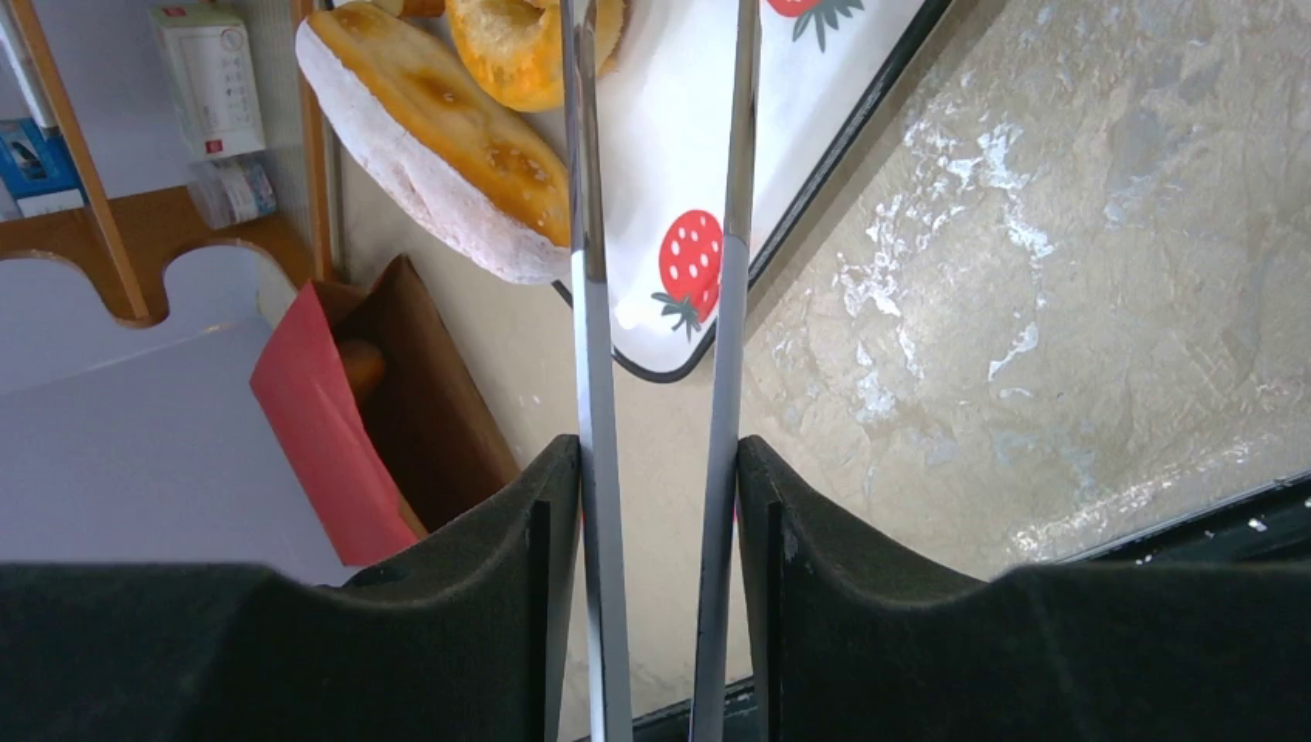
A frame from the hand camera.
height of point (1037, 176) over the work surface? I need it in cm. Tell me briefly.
Its height is 0.0 centimetres.
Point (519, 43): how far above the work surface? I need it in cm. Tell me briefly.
It's 3.9 centimetres up.
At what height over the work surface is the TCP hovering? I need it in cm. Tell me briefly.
The drop is 13.4 centimetres.
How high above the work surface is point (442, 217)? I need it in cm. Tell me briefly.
Its height is 7.2 centimetres.
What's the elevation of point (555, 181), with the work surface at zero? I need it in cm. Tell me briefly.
It's 2.7 centimetres up.
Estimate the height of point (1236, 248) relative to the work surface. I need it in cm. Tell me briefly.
Its height is 0.0 centimetres.
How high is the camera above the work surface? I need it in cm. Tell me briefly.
The camera is at 21.9 centimetres.
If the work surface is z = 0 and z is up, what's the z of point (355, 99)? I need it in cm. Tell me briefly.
It's 7.3 centimetres up.
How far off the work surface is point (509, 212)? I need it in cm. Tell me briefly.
It's 5.7 centimetres up.
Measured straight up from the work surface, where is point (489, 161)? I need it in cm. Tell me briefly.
It's 4.9 centimetres up.
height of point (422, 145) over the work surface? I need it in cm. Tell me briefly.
Its height is 6.8 centimetres.
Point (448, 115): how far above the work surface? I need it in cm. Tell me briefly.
Its height is 4.8 centimetres.
